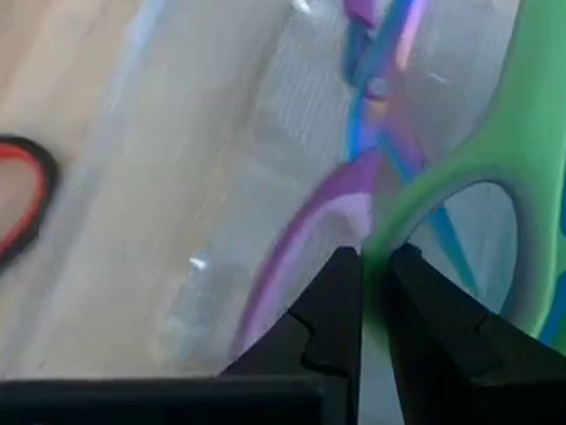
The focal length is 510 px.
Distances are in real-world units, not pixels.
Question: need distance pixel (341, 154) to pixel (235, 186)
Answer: 46 mm

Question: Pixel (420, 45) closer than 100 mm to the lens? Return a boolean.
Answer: false

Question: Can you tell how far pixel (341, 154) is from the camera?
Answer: 214 mm

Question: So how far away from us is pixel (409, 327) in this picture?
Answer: 82 mm

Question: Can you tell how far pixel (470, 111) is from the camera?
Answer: 224 mm

